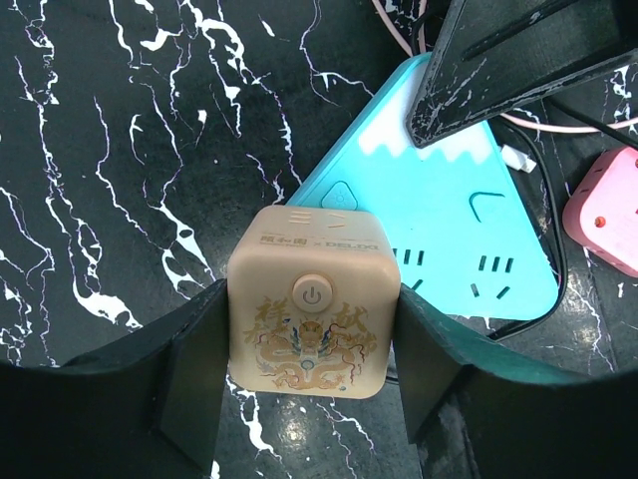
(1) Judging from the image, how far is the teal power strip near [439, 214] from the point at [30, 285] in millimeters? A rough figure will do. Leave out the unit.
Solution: 229
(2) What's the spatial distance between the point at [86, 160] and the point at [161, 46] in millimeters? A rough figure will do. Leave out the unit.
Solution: 76
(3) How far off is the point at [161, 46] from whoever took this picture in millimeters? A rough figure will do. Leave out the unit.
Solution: 212
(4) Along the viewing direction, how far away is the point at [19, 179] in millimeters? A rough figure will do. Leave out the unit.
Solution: 218
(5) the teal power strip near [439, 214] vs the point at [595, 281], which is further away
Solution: point at [595, 281]
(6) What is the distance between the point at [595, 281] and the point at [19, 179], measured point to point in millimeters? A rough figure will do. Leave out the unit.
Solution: 331
